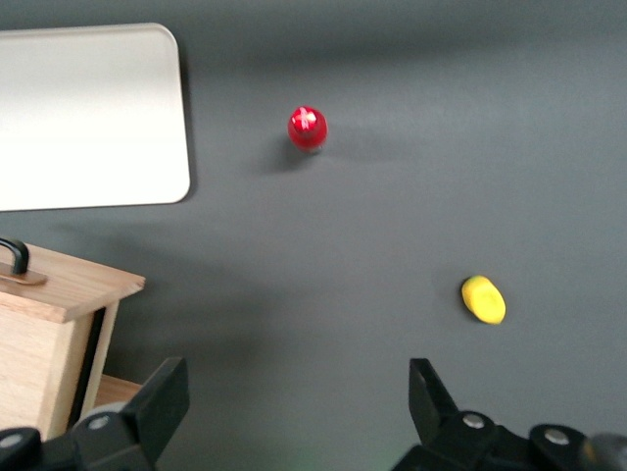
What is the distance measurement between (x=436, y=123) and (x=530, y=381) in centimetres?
47.3

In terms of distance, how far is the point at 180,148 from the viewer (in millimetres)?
604

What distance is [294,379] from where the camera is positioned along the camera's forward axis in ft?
2.135

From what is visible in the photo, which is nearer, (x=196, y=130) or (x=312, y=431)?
(x=196, y=130)

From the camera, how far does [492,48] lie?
590mm

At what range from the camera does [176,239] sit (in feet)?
2.043

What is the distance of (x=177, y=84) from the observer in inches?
23.36

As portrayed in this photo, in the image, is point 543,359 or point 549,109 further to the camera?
point 543,359

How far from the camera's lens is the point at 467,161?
610mm

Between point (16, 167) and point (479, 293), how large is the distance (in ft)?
2.533

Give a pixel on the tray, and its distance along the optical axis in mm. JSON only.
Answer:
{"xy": [88, 118], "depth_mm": 599}

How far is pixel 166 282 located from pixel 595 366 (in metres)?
0.752

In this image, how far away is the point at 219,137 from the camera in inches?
23.80

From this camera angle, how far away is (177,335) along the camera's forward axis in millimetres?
641

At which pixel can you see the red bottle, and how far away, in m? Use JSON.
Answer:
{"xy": [307, 128], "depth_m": 0.428}

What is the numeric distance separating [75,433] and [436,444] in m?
0.089

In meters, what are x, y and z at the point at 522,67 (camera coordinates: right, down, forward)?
(0.325, -0.268, 0.593)

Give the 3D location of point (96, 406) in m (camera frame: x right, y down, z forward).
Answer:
(-0.346, 0.267, 0.584)

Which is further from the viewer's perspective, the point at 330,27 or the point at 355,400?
the point at 355,400
